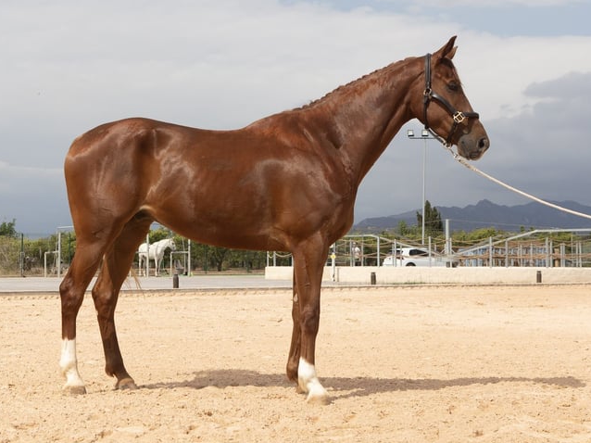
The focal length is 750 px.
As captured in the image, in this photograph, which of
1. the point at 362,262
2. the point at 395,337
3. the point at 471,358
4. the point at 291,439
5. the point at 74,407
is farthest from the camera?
the point at 362,262

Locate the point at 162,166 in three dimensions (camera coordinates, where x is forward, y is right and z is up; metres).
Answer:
(6.69, -1.20, 0.50)

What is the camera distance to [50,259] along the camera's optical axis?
1578 inches

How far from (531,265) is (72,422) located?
30905mm

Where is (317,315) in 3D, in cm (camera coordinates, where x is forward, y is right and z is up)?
(659, 19, -83)

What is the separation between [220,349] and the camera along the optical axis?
1014 cm

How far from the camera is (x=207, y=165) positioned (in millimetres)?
6684

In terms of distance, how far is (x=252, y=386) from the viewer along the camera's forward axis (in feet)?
23.6

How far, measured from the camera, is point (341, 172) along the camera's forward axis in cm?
683

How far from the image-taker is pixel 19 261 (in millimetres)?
37445

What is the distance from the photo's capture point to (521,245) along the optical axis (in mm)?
33979

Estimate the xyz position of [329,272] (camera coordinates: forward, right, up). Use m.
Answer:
(32.93, 1.49, -2.26)

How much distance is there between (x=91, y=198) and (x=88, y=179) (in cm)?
19

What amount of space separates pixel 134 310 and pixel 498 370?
363 inches

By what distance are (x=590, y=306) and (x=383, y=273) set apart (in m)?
12.1

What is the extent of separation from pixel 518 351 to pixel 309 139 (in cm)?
497

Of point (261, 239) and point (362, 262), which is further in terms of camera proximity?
point (362, 262)

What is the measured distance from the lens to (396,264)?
3687cm

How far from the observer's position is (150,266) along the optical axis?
4192 cm

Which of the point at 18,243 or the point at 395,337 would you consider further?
the point at 18,243

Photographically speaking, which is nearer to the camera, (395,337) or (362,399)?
(362,399)

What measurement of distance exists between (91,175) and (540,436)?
4278 mm

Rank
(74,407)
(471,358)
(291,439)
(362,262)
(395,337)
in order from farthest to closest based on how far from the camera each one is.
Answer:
(362,262)
(395,337)
(471,358)
(74,407)
(291,439)
